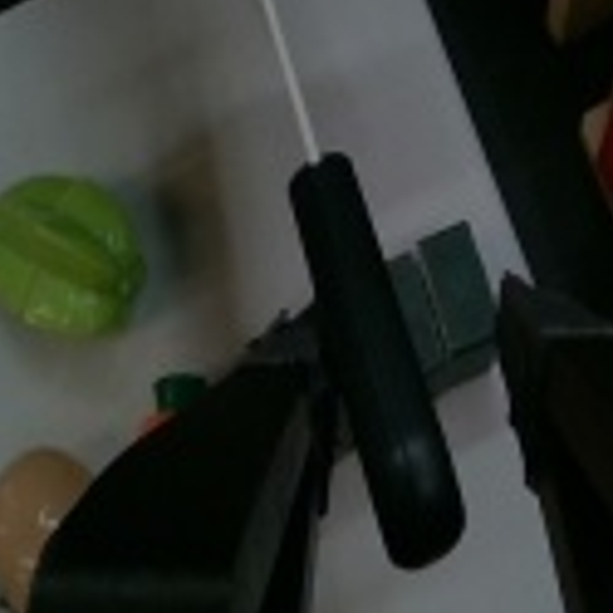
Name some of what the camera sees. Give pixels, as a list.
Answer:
- black handle (365, 340)

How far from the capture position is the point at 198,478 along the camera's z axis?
88 millimetres

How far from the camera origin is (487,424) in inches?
12.21

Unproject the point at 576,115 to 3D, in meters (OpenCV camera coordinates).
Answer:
(0.122, -0.065, 0.335)

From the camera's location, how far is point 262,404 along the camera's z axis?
0.102 meters

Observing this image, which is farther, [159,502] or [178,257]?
[178,257]

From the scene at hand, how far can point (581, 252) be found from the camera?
321 millimetres

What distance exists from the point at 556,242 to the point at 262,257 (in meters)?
0.128

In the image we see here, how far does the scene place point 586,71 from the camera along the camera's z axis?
33.9 cm

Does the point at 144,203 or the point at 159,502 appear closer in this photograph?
the point at 159,502

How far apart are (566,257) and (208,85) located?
0.177m

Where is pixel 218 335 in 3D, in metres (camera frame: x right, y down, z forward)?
(-0.037, 0.009, 0.338)

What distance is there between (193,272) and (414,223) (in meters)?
0.099

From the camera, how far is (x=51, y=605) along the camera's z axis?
0.076m

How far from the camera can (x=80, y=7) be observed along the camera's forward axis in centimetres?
39.2

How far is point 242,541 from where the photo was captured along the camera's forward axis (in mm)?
78
